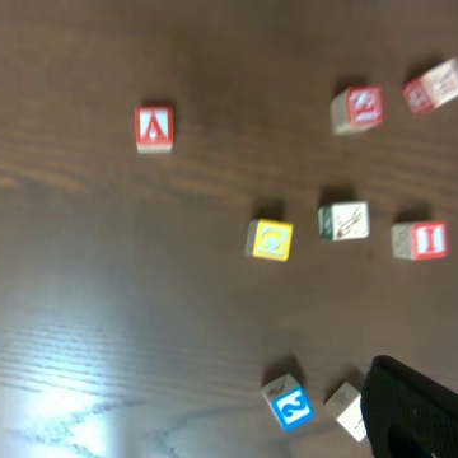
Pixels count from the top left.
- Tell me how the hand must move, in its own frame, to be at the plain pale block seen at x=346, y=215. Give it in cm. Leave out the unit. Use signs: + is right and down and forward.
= +14.8, +6.9, +24.4
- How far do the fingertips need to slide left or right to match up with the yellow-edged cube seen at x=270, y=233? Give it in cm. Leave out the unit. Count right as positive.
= +8.3
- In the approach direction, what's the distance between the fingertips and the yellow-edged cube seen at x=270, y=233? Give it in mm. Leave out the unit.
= 235
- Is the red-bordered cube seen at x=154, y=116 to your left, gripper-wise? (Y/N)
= Y
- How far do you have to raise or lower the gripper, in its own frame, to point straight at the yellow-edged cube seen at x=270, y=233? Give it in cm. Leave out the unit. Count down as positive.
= +8.1
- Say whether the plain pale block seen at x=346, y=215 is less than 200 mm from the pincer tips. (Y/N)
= N
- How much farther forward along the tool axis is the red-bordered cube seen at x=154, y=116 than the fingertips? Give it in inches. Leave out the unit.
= 10.6
